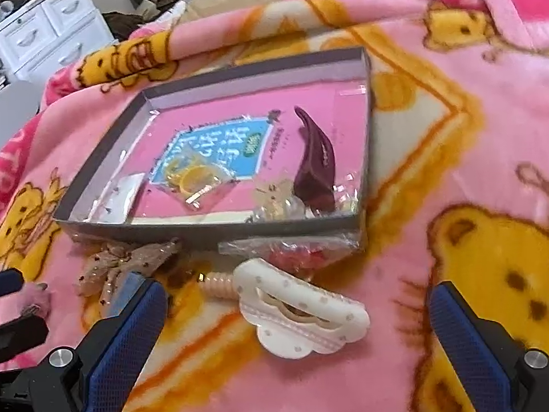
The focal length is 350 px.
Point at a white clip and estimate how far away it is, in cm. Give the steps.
Location: (302, 312)
Endpoints: (237, 293), (349, 343)
Span in pixels = √((349 − 237)² + (343 − 293)²) = 123 px
Physical span ≈ 6.6 cm
Depth = focal length × physical span ÷ span in pixels = 350 × 6.6 ÷ 123 = 18.8 cm
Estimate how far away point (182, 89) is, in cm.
42.5
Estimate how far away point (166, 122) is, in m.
0.421
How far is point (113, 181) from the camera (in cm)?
37.0
